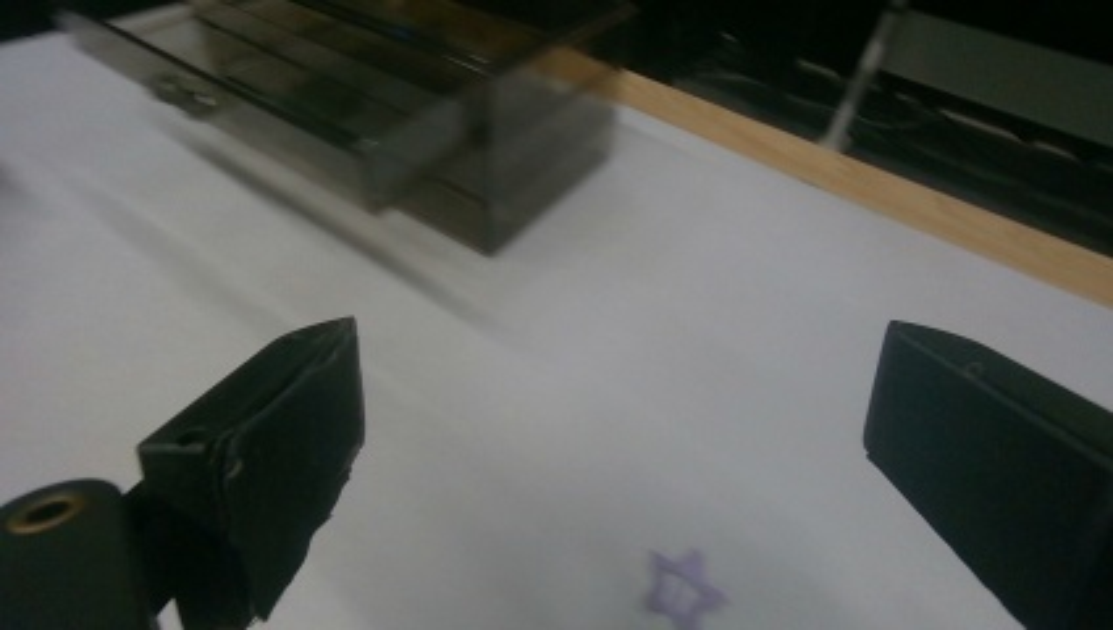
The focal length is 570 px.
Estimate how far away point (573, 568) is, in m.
0.207
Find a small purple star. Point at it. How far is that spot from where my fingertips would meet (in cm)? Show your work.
Where the fingertips would meet: at (600, 358), depth ≈ 11.2 cm
Small purple star: at (681, 584), depth ≈ 20.6 cm
Ahead = object depth - fingertip depth = 20.6 - 11.2 = 9.4 cm
Right of the fingertips ≈ 3.7 cm
Down from the fingertips ≈ 8.9 cm
Total distance = sqrt(ahead^2 + right^2 + down^2) = sqrt(9.4^2 + 3.7^2 + 8.9^2) = 13.5 cm
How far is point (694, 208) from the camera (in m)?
0.356
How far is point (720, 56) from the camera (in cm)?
171.5
